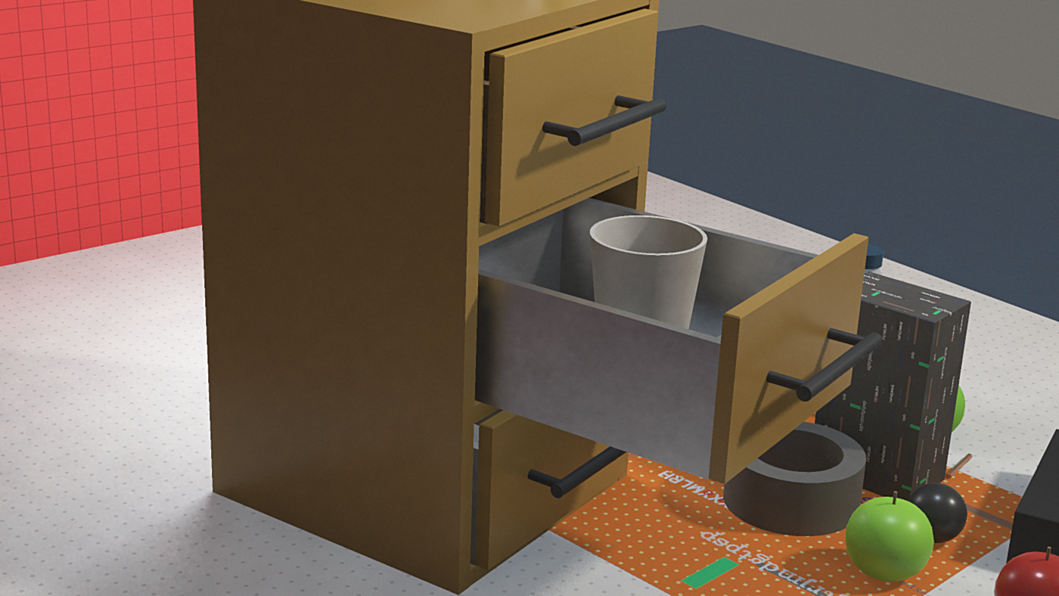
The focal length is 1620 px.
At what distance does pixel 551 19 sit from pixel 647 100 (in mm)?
141

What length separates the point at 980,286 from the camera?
14.680ft

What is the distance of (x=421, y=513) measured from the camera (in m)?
1.183

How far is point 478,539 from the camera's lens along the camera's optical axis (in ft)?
3.893

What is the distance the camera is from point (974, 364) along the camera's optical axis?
1.614 metres

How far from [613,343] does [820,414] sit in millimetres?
365

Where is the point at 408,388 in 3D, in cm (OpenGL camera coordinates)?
(-8.6, -6.4, -115.4)

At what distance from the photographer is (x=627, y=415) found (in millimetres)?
1077

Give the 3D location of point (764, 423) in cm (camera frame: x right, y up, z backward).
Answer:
(15.6, -8.4, -107.6)

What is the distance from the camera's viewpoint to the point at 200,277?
175.5cm

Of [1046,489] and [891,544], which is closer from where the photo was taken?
[891,544]

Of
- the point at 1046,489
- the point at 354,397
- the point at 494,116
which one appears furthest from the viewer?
the point at 1046,489

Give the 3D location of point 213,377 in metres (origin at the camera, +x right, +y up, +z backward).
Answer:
(-0.249, -0.062, -1.273)

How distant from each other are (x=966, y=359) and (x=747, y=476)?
436 millimetres

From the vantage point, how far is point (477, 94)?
1.052m

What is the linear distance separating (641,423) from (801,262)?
0.645ft

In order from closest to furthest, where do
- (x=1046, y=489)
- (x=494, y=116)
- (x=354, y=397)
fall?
(x=494, y=116) → (x=354, y=397) → (x=1046, y=489)

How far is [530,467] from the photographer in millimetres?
1205

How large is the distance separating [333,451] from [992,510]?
54.6 centimetres

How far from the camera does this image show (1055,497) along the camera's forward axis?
126.3 cm

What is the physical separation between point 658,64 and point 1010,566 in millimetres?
5714

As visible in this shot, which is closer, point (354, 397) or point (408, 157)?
point (408, 157)

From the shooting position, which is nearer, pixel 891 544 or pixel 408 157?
pixel 408 157
